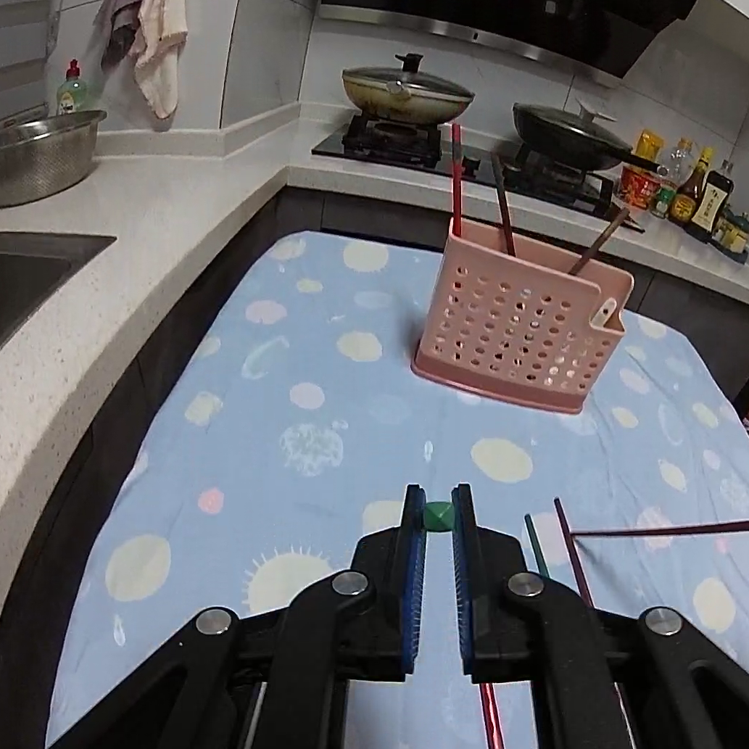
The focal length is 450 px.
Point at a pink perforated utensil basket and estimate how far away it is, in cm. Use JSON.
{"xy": [520, 338], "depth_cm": 39.8}
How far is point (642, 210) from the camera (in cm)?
118.7
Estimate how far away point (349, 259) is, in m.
0.570
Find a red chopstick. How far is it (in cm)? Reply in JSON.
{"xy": [495, 744], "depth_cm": 19.5}
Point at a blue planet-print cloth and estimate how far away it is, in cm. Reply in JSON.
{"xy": [307, 418], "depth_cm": 35.3}
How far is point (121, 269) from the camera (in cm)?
35.4
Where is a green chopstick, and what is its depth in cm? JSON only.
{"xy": [437, 515], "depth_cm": 11.9}
